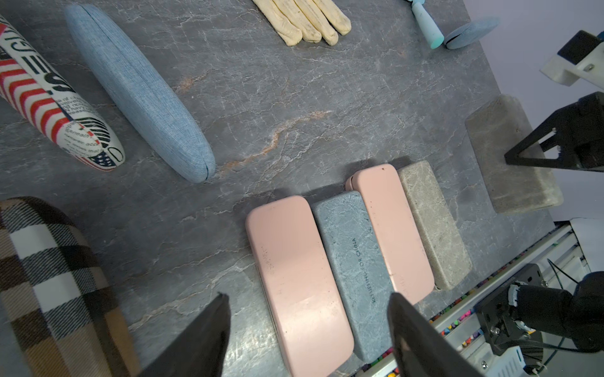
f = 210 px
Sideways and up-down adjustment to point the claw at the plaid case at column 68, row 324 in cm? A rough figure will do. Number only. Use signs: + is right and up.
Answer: -14, -4
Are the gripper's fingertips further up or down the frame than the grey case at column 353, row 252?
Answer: down
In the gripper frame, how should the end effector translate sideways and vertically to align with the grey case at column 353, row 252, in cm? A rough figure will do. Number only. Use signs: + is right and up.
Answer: 5, -8
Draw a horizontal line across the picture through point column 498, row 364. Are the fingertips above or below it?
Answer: above
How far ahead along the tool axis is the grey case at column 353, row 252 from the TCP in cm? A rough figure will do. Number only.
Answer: 11
